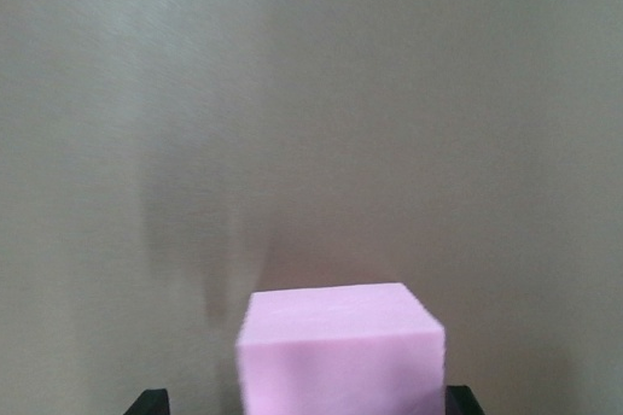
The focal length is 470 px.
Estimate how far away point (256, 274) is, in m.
0.19
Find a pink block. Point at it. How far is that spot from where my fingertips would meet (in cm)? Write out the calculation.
Where the fingertips would meet: pixel (307, 395), depth ≈ 16.4 cm
Pink block: pixel (342, 362), depth ≈ 13.8 cm
Forward = object depth - fingertip depth = 13.8 - 16.4 = -2.6 cm
Right of the fingertips ≈ 1.2 cm
Down from the fingertips ≈ -1.9 cm
Straight-line distance = √(forward² + right² + down²) = √((-2.6)² + 1.2² + (-1.9)²) = 3.4 cm
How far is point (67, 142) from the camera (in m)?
0.18
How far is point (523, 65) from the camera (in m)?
0.19
